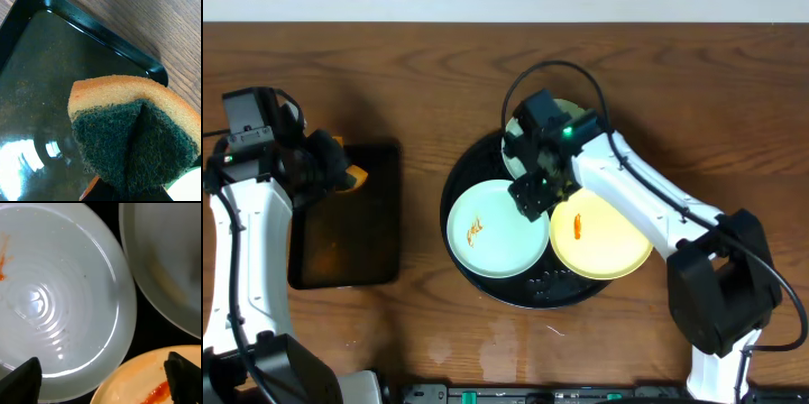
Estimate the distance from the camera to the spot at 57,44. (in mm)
234 millimetres

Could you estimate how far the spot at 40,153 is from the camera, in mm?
241 millimetres

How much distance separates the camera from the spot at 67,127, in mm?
245 millimetres

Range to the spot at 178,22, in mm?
267 millimetres

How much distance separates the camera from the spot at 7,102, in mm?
230 millimetres

